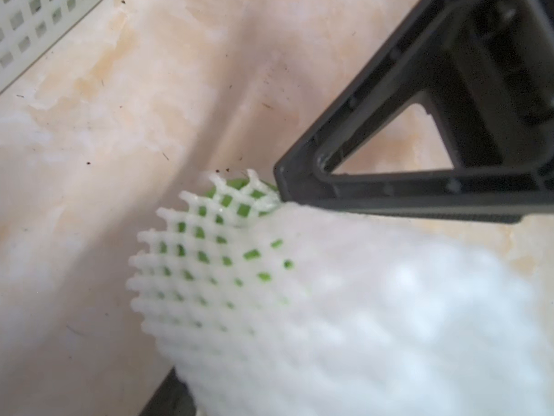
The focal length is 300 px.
From the viewpoint of this shot, is the spot at <17, 289> under 60 millimeters away?

No.

Check which of the spot at <174, 101> and the spot at <386, 192> is farther from the camera.

spot at <174, 101>

Estimate how far from the lens the spot at <519, 58> is. (Unit: mm) Leave out the unit.

73

Estimate the camera's range to the spot at <9, 8>. (Unit: mm) Leave out the unit.

112

depth of the spot at <135, 61>
(Unit: mm) Leave out the unit.

165

Check whether the distance from the camera to the spot at <280, 119> exceeds 380 millimeters.

No.

Give me the direct distance from the spot at <386, 192> to the spot at <280, 119>. (Unit: mm) Leave out the unit.

111

